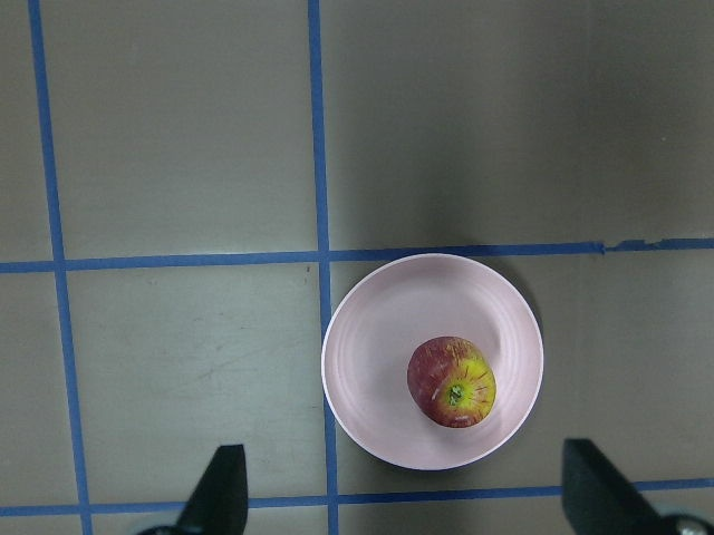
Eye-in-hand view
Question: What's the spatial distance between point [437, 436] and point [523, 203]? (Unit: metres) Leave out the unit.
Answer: 0.230

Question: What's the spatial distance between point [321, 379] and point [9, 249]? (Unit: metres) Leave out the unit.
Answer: 0.304

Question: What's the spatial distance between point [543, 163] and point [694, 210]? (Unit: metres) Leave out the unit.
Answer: 0.148

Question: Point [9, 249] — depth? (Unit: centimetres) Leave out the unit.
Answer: 46.2

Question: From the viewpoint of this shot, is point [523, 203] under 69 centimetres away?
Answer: yes

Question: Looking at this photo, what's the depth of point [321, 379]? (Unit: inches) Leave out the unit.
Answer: 18.0

